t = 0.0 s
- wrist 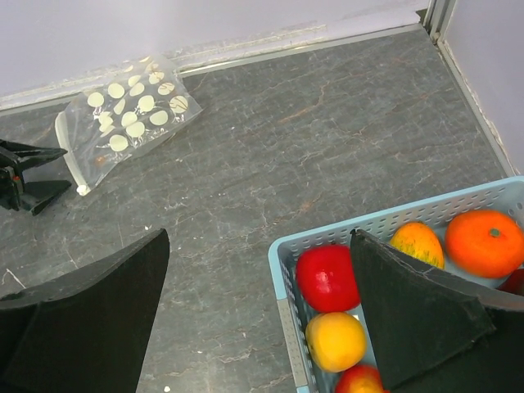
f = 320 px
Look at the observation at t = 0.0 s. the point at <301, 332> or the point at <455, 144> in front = The point at <301, 332>.
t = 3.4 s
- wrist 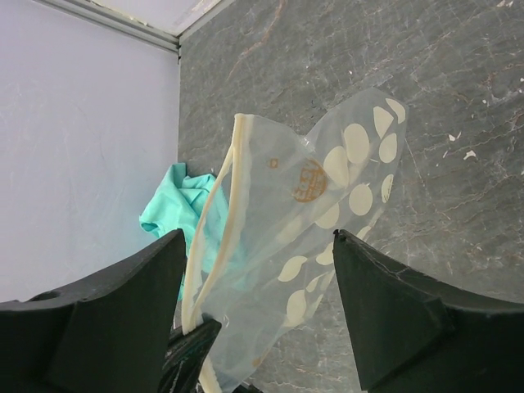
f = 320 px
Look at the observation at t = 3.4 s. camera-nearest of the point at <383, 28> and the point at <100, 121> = The point at <383, 28>.
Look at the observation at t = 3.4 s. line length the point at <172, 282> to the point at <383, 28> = 397 mm.
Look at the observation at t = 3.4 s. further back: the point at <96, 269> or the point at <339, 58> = The point at <96, 269>.
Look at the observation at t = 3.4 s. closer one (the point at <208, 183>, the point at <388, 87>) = The point at <388, 87>.
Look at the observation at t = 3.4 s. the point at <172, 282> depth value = 128 mm.
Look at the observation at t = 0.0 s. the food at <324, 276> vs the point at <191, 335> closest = The food at <324, 276>.
